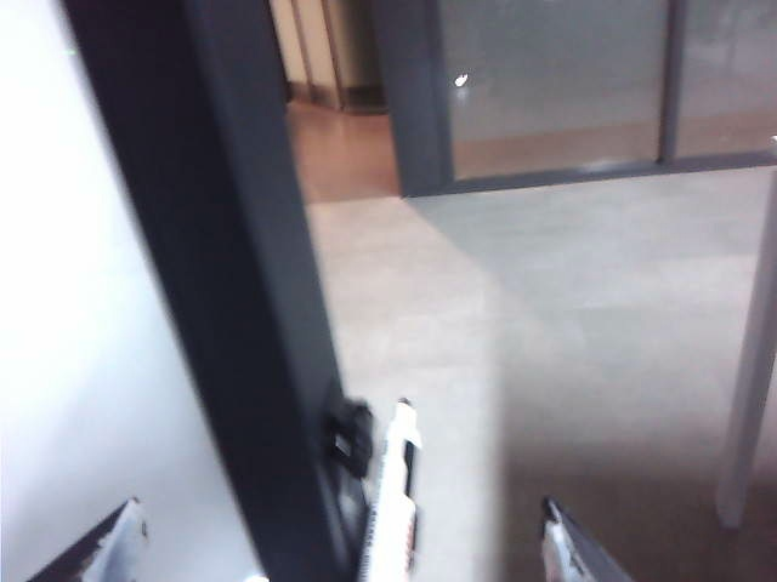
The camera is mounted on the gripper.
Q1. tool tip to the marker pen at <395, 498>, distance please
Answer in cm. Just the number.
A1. 11.8

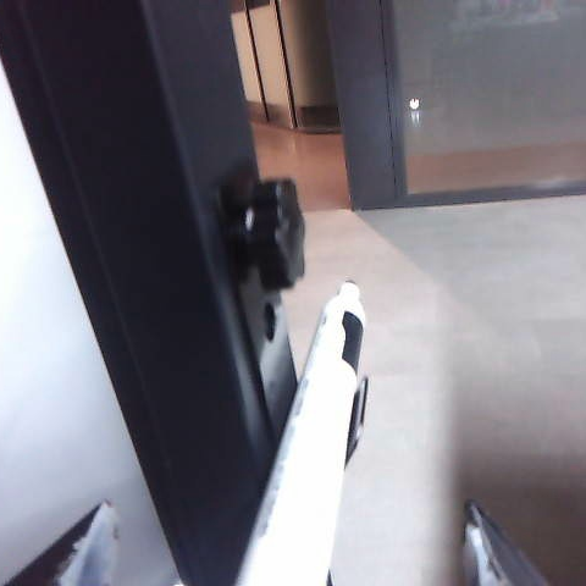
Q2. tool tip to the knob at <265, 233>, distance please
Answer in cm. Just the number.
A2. 5.0

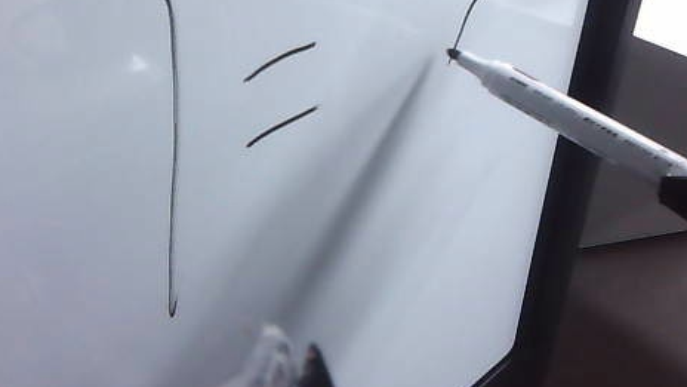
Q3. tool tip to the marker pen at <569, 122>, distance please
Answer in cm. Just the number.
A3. 20.2

